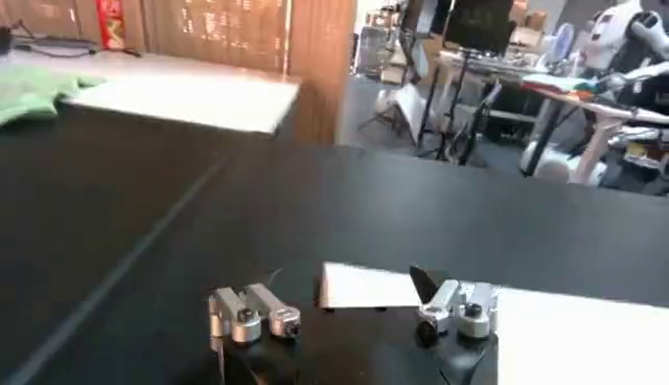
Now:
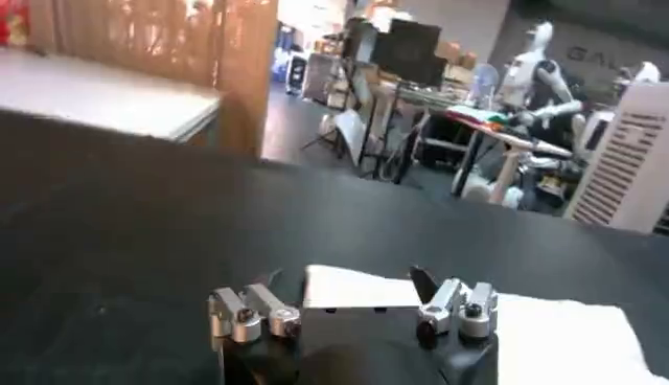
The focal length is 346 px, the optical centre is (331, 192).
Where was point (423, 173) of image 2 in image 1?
[488, 148]
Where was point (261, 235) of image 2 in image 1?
[391, 234]
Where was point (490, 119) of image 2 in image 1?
[577, 88]
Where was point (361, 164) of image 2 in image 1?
[421, 142]
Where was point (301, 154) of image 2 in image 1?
[358, 134]
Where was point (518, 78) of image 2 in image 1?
[607, 36]
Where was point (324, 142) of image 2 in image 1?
[382, 120]
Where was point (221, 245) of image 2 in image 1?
[357, 245]
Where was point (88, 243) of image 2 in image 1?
[241, 245]
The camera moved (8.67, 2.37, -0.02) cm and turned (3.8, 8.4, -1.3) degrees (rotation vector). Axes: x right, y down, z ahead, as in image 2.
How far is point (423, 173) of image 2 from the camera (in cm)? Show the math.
Match in image 1: (488, 148)
Lens distortion: small
Corrected for the turn = (488, 148) rotated by (-3.8, -8.4, 1.3) degrees = (430, 176)
Parallax in x = 430 - 423 = 7 px, too small to triangulate
Depth ~ 361.4 cm
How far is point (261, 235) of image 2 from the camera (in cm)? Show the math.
Match in image 1: (391, 234)
Lens distortion: small
Corrected for the turn = (391, 234) rotated by (-3.8, -8.4, 1.3) degrees = (339, 258)
Parallax in x = 339 - 261 = 78 px
Pixels from centre = 339 - 331 = 8 px
Depth = (focal length * move right - pixels from centre * move ahead) / parallax = (346 * 8.67 - 8 * (-0.02)) / 78 = (2999.82 - (-0.16)) / 78 = 2999.98 / 78 = 38.5 cm
